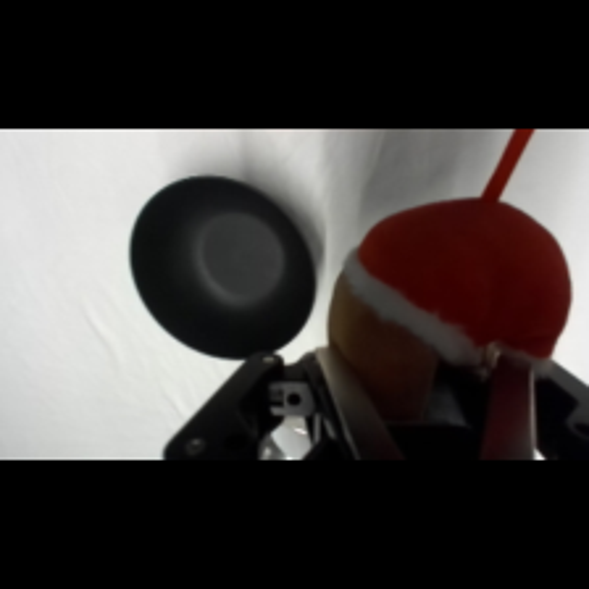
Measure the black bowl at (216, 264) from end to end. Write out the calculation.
Physical size: about 17.3 cm
Opposite edges: (152, 199), (290, 337)
Size in the image = sqrt((290 - 152)^2 + (337 - 199)^2) = 195 px
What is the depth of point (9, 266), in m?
0.402
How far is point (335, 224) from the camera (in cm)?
30.9
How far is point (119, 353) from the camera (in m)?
0.428
